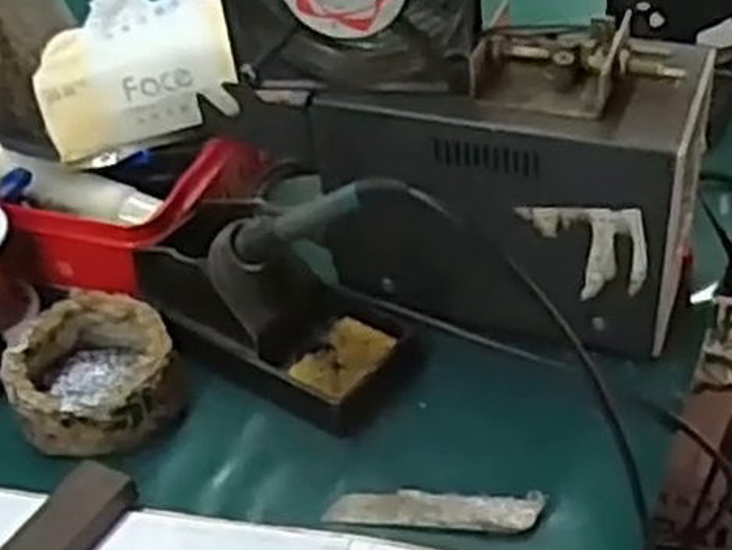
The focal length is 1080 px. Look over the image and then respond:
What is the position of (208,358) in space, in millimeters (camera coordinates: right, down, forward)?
(-83, 46, 585)

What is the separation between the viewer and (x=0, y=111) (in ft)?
2.402

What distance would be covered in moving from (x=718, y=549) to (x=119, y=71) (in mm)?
704

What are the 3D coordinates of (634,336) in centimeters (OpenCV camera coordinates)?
(14.4, 3.4, 56.4)

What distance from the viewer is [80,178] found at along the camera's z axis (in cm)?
63.1

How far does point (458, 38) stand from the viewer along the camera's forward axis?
0.518m

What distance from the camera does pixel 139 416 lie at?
1.793 feet

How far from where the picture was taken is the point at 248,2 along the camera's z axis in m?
0.528

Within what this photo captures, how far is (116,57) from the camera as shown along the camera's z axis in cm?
63.7

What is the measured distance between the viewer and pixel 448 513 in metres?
0.501

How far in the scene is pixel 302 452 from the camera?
1.808 feet

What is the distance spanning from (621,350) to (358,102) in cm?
18.9

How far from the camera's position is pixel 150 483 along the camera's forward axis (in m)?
0.537

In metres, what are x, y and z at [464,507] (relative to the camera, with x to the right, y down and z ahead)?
(0.047, 0.111, 0.502)
